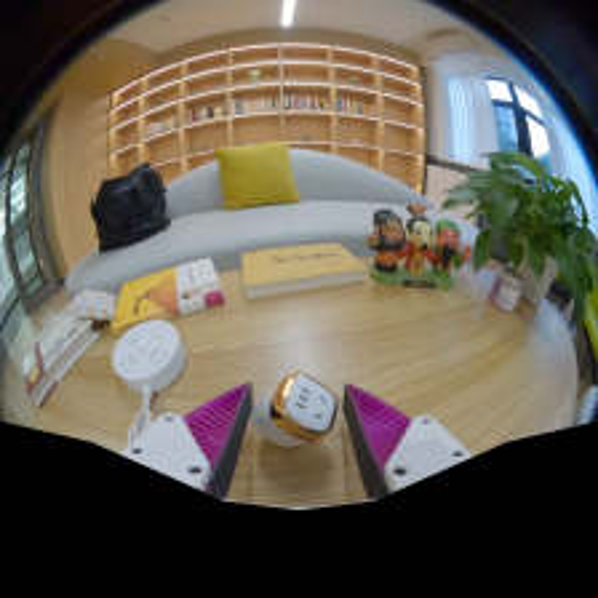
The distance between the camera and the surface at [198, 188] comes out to 108 centimetres.
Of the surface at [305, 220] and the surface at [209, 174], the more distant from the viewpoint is the surface at [209, 174].
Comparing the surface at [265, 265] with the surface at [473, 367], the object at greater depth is the surface at [265, 265].
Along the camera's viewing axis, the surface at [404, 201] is 124 centimetres out.
